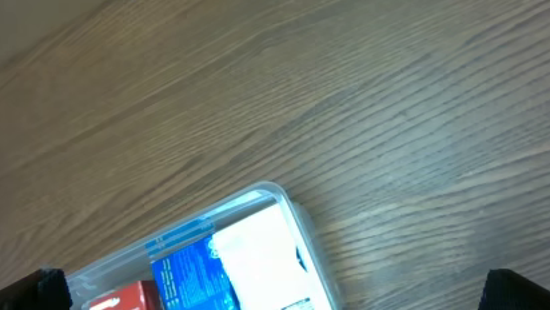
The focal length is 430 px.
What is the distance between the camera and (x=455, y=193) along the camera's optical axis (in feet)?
1.278

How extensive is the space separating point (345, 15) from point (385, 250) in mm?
240

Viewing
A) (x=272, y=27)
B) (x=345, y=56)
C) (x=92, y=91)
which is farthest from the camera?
(x=92, y=91)

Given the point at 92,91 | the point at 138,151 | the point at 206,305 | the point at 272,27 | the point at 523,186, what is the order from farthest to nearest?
1. the point at 92,91
2. the point at 138,151
3. the point at 272,27
4. the point at 206,305
5. the point at 523,186

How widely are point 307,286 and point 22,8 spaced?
0.484 m

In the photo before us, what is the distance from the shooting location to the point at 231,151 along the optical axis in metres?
0.471

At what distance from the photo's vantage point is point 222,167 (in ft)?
1.547

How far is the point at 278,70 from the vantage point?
0.466 metres

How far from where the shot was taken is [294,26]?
1.533ft

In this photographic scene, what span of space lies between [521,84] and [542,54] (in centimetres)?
3.3

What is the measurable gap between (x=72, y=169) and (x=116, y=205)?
8.6 cm

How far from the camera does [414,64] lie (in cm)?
41.8

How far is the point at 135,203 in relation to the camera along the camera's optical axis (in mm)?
502

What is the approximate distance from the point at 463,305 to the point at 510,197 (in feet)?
0.330

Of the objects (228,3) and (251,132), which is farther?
(228,3)

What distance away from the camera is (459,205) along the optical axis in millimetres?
387

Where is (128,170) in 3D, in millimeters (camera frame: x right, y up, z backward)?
(-174, -18, -513)

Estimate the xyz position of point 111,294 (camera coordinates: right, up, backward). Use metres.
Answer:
(-0.172, -0.146, -0.457)

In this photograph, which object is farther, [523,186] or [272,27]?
[272,27]

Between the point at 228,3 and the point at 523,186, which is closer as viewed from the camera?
the point at 523,186

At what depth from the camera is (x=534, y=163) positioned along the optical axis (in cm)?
37.2

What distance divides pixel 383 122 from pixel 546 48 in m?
0.154

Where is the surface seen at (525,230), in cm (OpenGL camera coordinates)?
(21.0, -6.3, -36.8)
